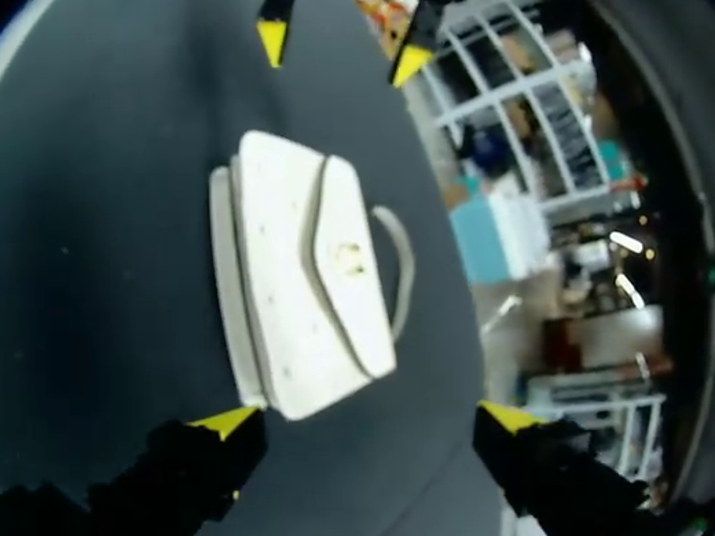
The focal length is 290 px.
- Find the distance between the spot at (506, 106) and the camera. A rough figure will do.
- That's 2.26m.
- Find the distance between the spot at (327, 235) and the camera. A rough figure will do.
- That's 0.22m.
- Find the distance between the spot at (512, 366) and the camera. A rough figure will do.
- That's 3.01m.
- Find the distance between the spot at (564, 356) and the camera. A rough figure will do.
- That's 3.60m.
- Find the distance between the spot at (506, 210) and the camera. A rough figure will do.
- That's 1.57m.
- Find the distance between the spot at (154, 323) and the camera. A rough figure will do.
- That's 0.17m.
